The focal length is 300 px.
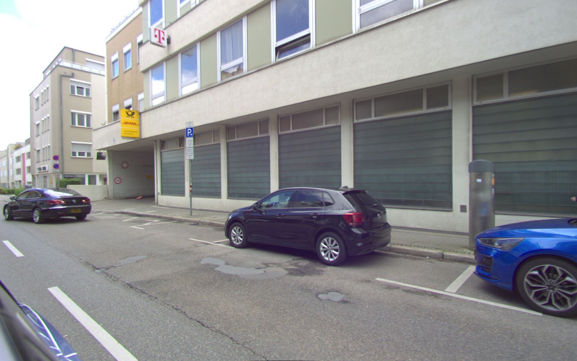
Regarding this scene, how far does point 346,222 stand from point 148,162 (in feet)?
85.7

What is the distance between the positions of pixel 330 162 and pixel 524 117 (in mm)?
5361

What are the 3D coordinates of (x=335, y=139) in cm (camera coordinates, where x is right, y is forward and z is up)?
(176, 1029, 134)

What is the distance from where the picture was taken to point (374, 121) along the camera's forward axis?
9.31m

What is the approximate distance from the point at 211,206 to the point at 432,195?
409 inches

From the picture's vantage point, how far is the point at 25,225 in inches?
471

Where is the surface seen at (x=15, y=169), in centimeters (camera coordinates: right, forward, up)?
(-6386, 7140, 222)

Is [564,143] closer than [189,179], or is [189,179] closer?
[564,143]

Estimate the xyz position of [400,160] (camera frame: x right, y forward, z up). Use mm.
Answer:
(3455, 8893, 538)

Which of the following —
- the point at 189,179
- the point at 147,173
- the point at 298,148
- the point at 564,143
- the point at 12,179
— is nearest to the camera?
the point at 564,143

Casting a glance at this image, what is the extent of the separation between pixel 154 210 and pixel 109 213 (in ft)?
8.33

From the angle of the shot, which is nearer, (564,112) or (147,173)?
(564,112)

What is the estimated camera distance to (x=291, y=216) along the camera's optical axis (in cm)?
591

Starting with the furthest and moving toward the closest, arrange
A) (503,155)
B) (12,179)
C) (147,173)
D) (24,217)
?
(12,179), (147,173), (24,217), (503,155)

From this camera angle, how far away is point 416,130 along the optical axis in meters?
8.54

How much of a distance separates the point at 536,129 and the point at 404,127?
9.83ft

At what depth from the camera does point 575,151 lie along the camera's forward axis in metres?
6.39

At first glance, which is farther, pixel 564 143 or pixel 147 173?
pixel 147 173

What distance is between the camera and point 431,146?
826cm

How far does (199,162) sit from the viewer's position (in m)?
15.9

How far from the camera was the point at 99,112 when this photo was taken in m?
28.8

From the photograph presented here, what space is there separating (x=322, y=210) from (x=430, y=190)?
4.33 meters

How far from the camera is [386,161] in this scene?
9138 millimetres
